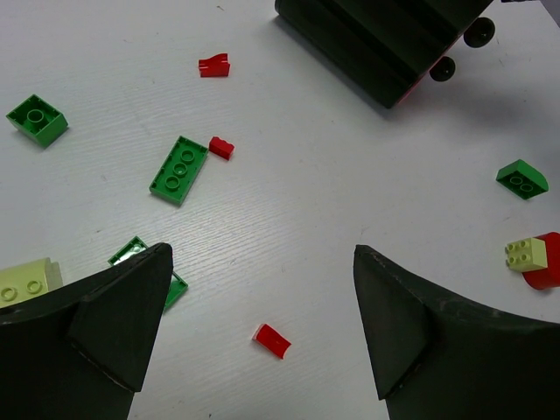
1. To wedge a folded napkin into the gap between the green brick at 518,177 and the small red lego at 267,337, which side of the green brick at 518,177 should it go against, from the camera's view: right or left?
left
2. From the camera's view, does putting your hand on the left side of the green brick at 518,177 and pushing move the green brick at 518,177 toward the green lego at 36,118?
no
3. From the camera's viewpoint, on which side of the green lego at 36,118 is the small red lego at 267,337 not located: left or right?
left
4. If the image is revealed gradually from the bottom up, which of the green brick at 518,177 or the small red lego at 267,337 appears first?
the small red lego
